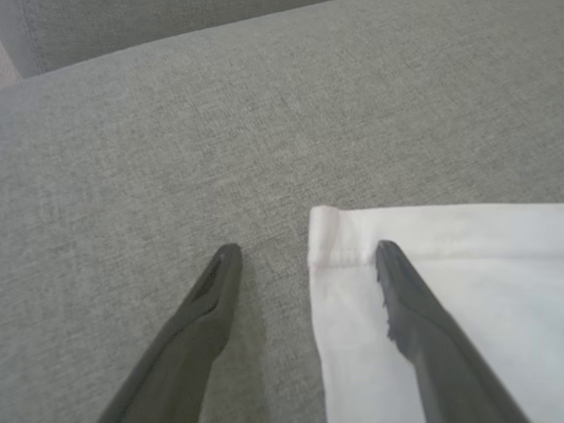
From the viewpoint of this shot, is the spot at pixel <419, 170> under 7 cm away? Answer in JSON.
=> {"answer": false}
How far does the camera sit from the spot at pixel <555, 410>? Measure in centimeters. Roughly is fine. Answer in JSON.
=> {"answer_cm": 8}
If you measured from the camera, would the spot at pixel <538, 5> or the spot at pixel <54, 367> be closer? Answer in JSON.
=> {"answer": "spot at pixel <54, 367>"}
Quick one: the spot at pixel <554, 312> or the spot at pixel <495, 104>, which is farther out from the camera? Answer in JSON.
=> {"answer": "spot at pixel <495, 104>"}
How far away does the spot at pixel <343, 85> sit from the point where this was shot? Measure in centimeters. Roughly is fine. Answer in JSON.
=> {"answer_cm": 13}
